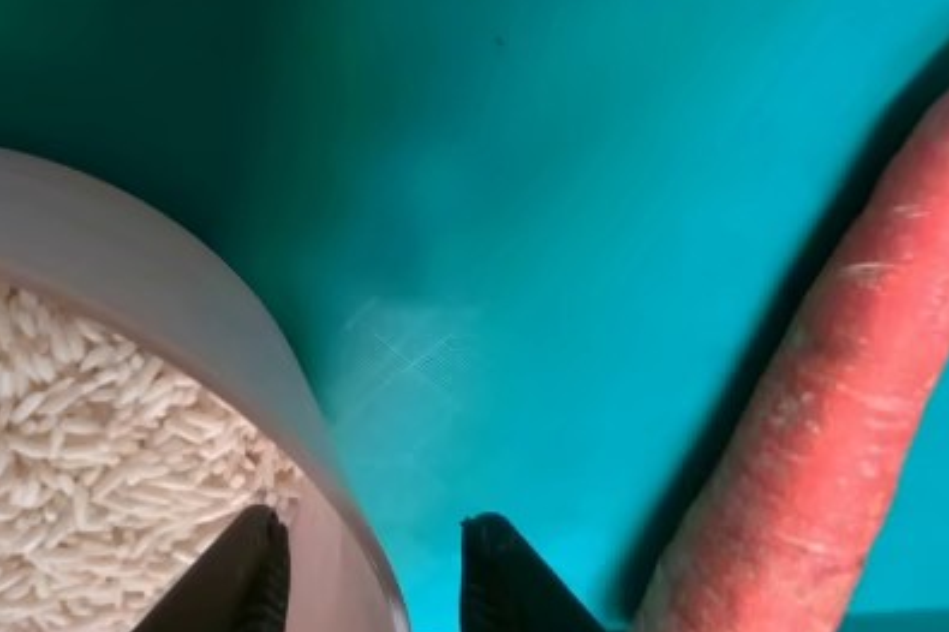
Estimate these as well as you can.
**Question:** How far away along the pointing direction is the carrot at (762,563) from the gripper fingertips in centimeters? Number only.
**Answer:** 1.7

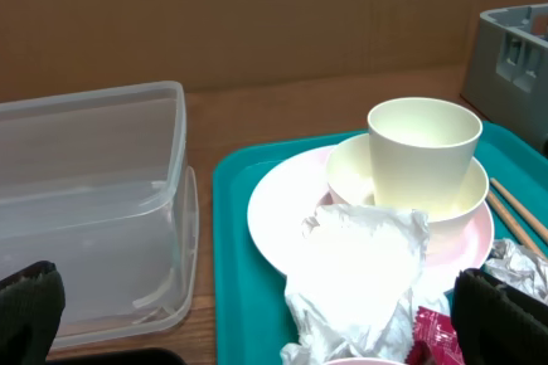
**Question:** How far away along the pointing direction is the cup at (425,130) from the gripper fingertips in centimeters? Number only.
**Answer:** 21.5

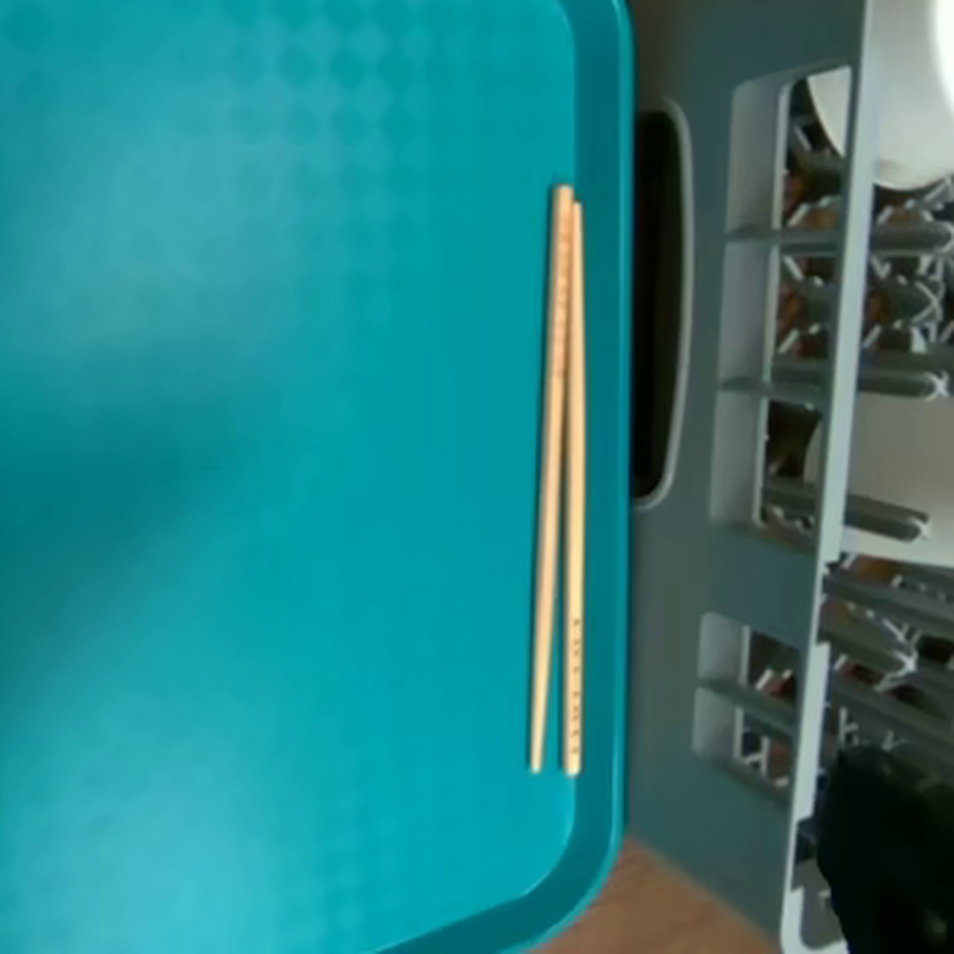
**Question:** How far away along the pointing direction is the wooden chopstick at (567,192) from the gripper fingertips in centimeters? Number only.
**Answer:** 27.8

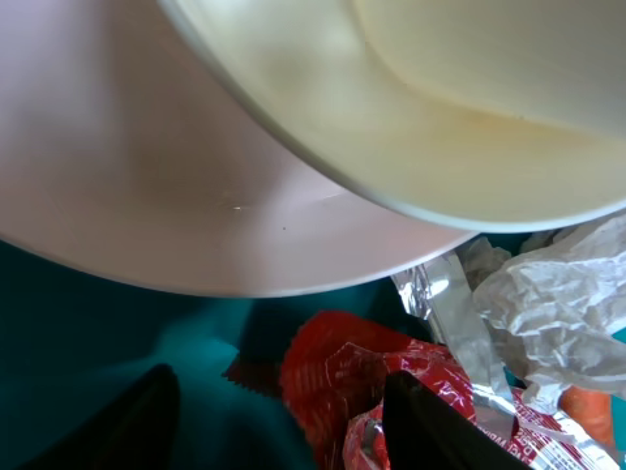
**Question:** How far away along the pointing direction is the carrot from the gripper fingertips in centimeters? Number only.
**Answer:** 1.7

